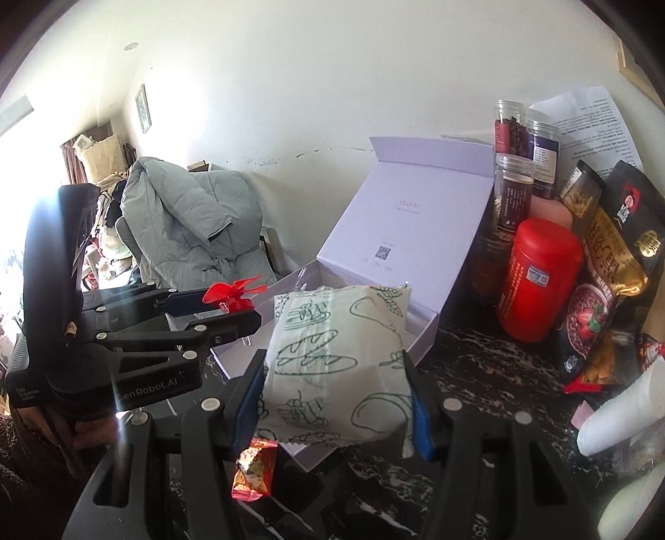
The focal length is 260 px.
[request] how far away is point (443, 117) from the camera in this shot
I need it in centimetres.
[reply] roughly 37.6cm
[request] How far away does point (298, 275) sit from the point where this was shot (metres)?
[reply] roughly 0.406m
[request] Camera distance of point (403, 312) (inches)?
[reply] roughly 4.8in
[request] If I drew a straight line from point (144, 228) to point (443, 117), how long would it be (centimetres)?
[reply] roughly 84.0cm
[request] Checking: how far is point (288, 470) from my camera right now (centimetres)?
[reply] roughly 21.4cm
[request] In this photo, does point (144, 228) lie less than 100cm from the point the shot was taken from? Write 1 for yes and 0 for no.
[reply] 1
